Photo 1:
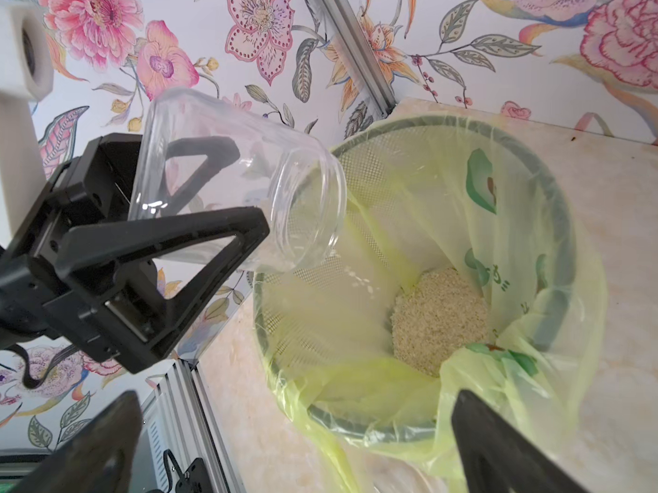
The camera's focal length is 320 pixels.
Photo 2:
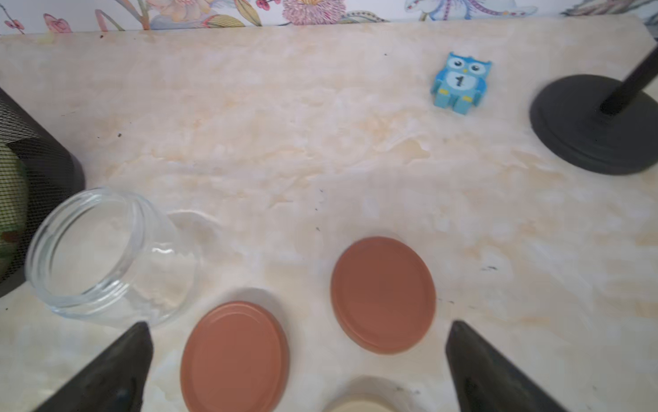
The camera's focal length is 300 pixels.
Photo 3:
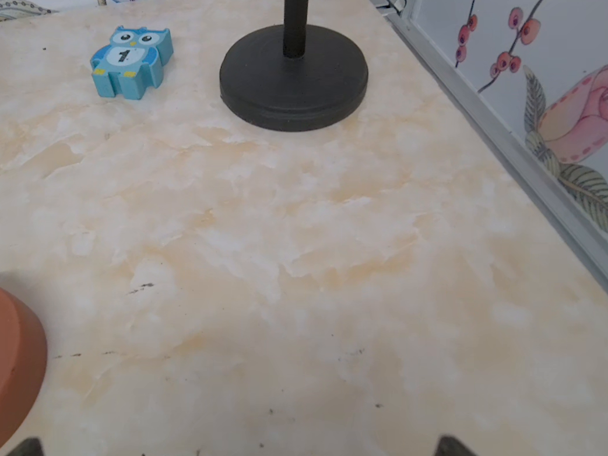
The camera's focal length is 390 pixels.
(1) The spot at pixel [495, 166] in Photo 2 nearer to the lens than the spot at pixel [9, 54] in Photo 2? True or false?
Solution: True.
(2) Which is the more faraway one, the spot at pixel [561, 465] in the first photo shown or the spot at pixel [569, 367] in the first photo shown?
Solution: Probably the spot at pixel [561, 465] in the first photo shown.
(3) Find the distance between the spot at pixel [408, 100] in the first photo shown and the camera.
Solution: I'd estimate 67.1 cm.
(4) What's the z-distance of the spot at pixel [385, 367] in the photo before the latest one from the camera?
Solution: Its depth is about 25.2 cm.
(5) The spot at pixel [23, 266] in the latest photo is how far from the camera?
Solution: Close to 19.8 cm.
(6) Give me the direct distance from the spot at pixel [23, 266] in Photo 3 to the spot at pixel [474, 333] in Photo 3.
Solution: Close to 24.3 cm.
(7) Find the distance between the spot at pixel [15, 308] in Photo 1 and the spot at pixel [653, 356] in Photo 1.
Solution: Roughly 50.7 cm in a straight line.
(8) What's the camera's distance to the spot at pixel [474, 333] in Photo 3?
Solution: Its depth is about 20.6 cm.
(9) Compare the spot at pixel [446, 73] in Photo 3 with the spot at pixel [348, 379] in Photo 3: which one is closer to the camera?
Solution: The spot at pixel [348, 379] in Photo 3 is nearer.
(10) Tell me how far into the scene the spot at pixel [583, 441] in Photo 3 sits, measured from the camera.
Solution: 18.2 cm, roughly.
